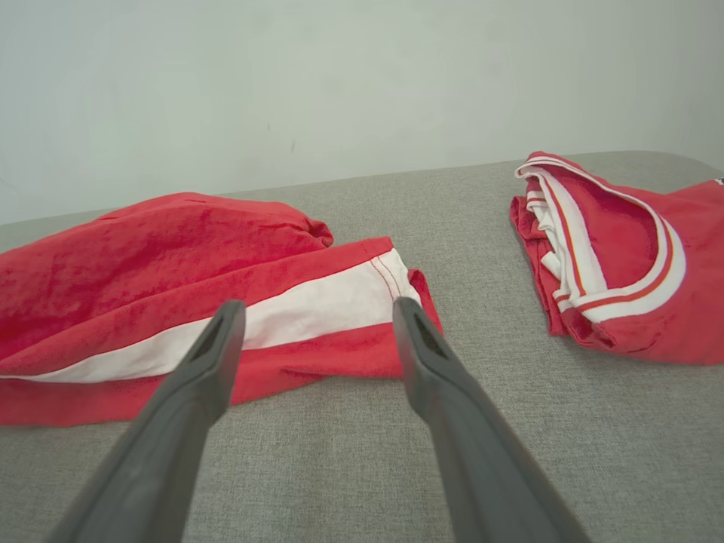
Quick one: depth of the shorts at (x=98, y=286) in m? Just the number.
Answer:
0.206
Is the camera closer to the spot at pixel (x=722, y=102) than to the spot at pixel (x=563, y=338)?
Answer:
No.
Need depth of the spot at pixel (x=178, y=412) from the camera. I need it in m. Just the number.
Answer:
0.068
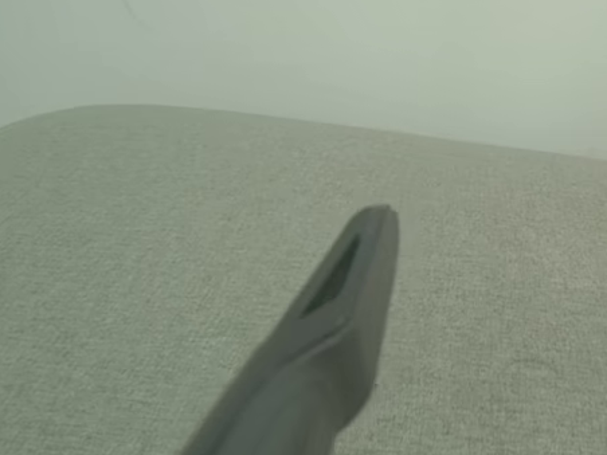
Quick one: depth of the spot at pixel (x=548, y=40) in m? Just the number.
Answer:
0.599
Is the camera closer to the spot at pixel (x=557, y=24) than to the spot at pixel (x=376, y=447)?
Answer:
No.
Need depth of the spot at pixel (x=433, y=157) from the camera. I need it in m. Just the number.
Answer:
0.442
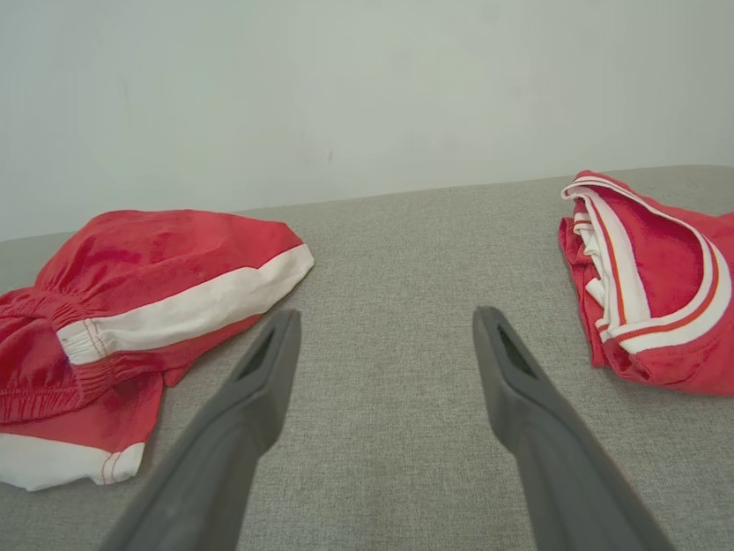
Quick one: depth of the spot at pixel (x=427, y=24) in m? Just the number.
Answer:
0.561
Is the camera closer to the spot at pixel (x=104, y=127) than to the spot at pixel (x=26, y=245)?
Answer:
No.
Need depth of the spot at pixel (x=431, y=171) from the camera. I need it in m. Just the number.
Answer:
0.656
